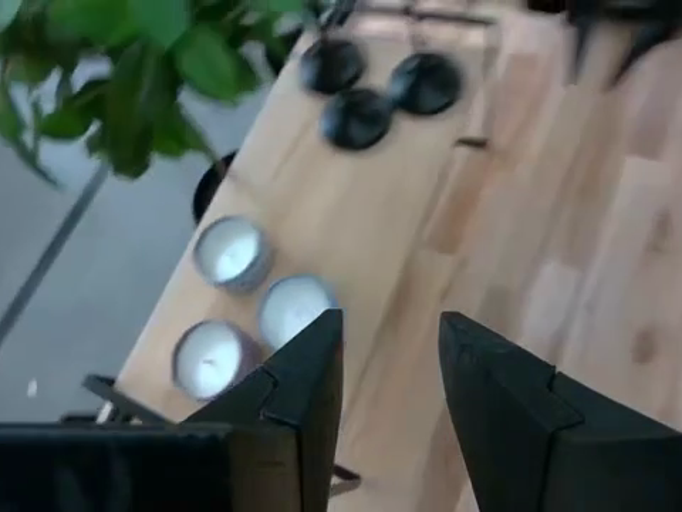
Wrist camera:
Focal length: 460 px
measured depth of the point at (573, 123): 526 mm
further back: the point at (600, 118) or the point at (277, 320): The point at (600, 118)
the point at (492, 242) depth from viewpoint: 500 mm
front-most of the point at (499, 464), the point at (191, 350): The point at (499, 464)
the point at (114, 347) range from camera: 1592 mm
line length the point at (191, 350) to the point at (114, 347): 1431 mm
